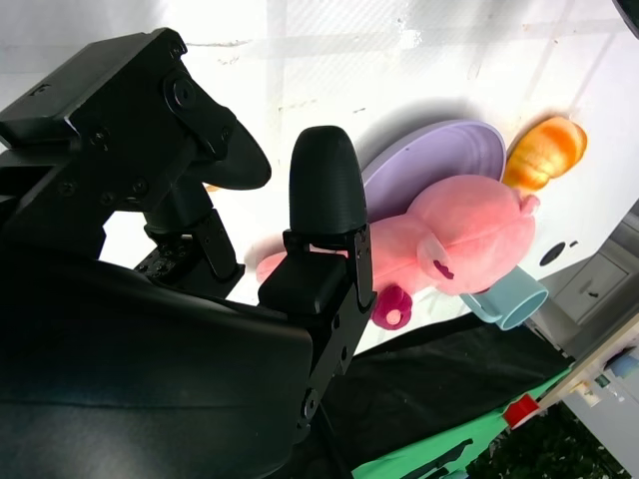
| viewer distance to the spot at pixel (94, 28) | 0.19 metres. |
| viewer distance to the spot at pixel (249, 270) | 0.36 metres. |
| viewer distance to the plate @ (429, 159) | 0.36 metres. |
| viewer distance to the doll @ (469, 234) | 0.32 metres. |
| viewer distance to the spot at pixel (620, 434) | 2.17 metres. |
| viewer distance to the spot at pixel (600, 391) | 2.21 metres. |
